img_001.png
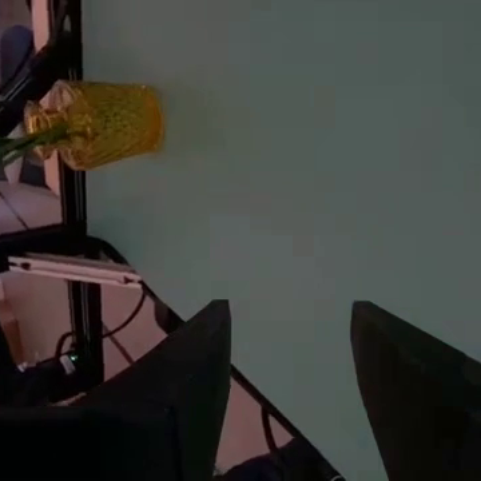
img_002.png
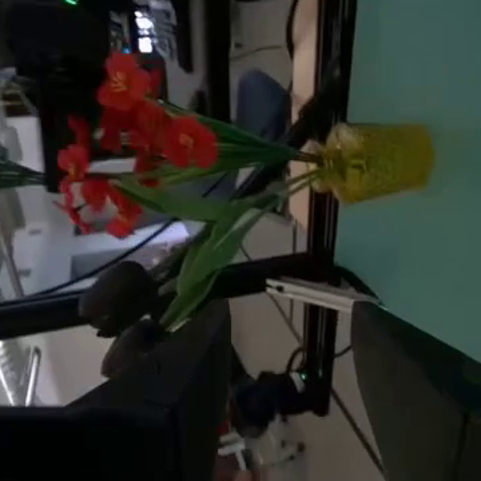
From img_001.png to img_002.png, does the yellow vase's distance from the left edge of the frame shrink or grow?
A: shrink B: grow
B
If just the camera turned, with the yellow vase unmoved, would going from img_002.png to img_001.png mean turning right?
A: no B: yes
B
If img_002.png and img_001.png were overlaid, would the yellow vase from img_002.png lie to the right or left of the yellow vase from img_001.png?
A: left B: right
B
